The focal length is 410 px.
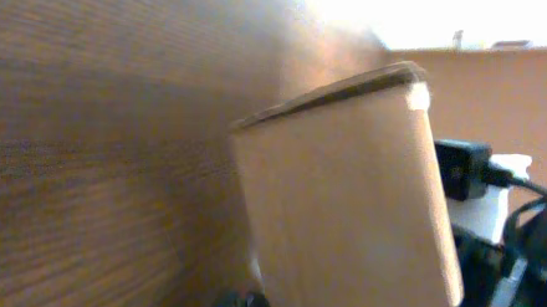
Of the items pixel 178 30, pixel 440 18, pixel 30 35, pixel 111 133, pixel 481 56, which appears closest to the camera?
pixel 30 35

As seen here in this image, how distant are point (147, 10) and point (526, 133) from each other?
92.0 cm

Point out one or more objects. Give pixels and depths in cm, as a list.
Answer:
- cardboard (357,226): 12.0 cm

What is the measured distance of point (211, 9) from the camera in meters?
0.20

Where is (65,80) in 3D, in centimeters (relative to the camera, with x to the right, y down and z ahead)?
(-6.6, -2.3, 12.4)

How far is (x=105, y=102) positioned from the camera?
14.1 centimetres

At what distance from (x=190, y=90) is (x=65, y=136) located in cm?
7.4

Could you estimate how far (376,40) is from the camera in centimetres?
69.4

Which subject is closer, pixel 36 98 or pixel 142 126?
pixel 36 98

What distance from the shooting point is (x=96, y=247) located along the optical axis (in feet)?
0.46

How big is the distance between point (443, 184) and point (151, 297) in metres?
0.24

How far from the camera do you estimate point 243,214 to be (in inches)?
10.07

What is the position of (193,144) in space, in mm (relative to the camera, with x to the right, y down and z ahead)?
(-39, -4, 196)

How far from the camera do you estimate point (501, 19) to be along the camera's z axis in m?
0.70

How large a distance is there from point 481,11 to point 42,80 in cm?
70.3

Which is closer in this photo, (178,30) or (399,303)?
(399,303)

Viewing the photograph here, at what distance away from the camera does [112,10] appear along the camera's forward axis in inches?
5.55

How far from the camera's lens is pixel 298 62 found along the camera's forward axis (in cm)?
33.2
